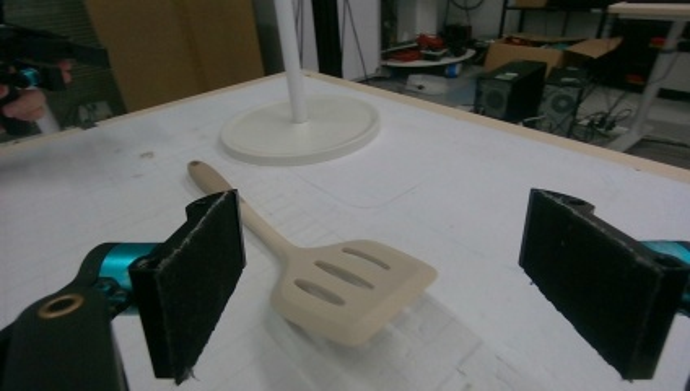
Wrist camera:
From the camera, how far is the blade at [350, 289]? 7.4 inches, roughly.
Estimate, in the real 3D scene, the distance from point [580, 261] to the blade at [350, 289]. Looks like 4.9 inches.
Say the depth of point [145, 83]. 63.3 inches.
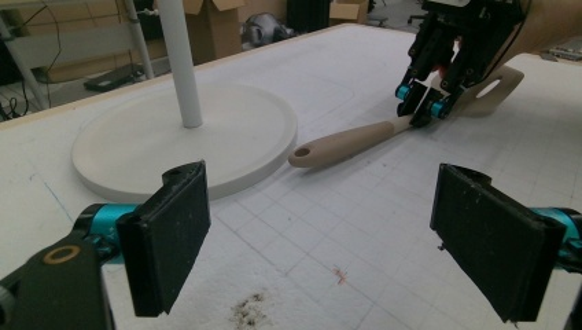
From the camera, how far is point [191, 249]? 3.4 inches, roughly.
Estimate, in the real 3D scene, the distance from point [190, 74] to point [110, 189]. Looks like 4.6 inches.
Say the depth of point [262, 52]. 20.7 inches.
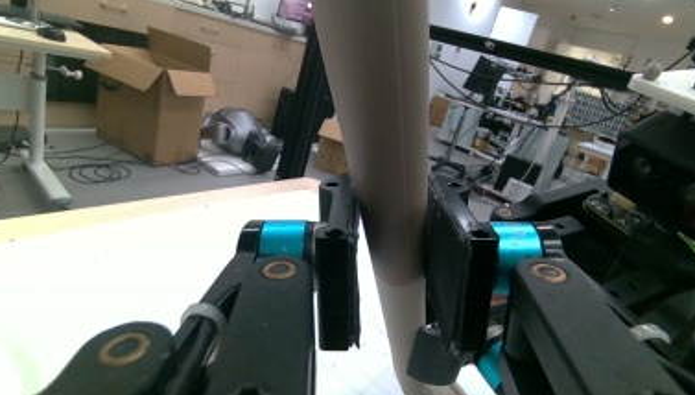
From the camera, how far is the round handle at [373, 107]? 2.8 inches, roughly.
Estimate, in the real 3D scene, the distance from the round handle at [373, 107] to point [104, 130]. Looks like 103.0 inches.
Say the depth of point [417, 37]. 2.6 inches.
